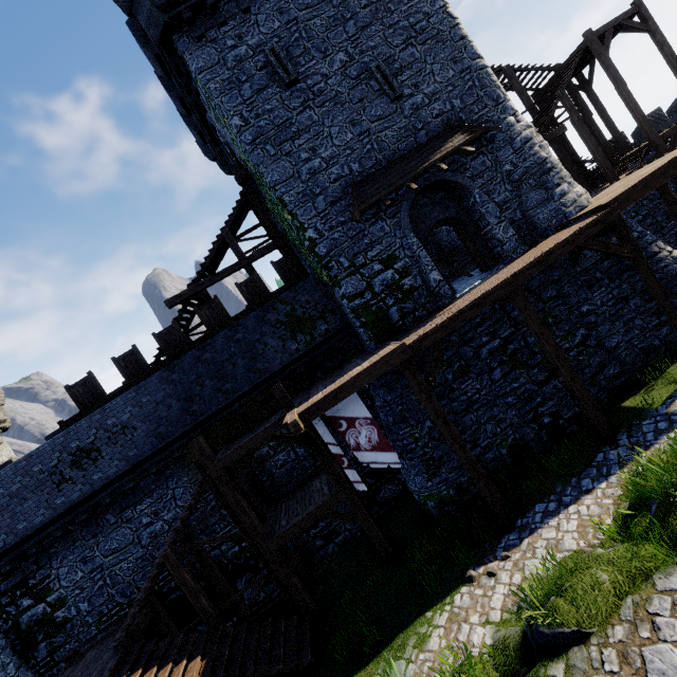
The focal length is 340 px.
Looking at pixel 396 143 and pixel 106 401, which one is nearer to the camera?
pixel 396 143

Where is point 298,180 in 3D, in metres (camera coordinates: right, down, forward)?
(-1.48, -5.88, 12.59)

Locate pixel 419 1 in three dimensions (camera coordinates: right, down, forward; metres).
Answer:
(3.11, -12.95, 13.01)

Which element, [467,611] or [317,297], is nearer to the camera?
[467,611]

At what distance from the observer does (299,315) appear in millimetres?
14469

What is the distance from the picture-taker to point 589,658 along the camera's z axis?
464 centimetres

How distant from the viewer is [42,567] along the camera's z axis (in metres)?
13.0

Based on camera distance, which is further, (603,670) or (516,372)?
(516,372)

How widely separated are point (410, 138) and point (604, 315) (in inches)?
383

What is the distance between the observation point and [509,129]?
13.0 meters

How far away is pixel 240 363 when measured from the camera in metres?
14.0

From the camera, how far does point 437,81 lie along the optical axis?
1298cm

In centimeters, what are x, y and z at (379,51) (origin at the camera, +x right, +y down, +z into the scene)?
(155, -1092, 1288)

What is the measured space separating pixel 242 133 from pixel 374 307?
808 cm

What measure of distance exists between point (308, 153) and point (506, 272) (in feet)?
27.1

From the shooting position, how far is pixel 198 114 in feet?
54.2

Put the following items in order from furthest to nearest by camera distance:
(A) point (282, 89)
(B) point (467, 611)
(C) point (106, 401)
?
(C) point (106, 401) → (A) point (282, 89) → (B) point (467, 611)

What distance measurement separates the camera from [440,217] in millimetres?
13758

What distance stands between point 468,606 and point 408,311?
8.77 meters

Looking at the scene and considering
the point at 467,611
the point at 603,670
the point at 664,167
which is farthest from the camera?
the point at 664,167

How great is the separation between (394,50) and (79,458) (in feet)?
64.6

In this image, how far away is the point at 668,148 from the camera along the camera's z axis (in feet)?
52.5

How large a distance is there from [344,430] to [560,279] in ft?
32.6
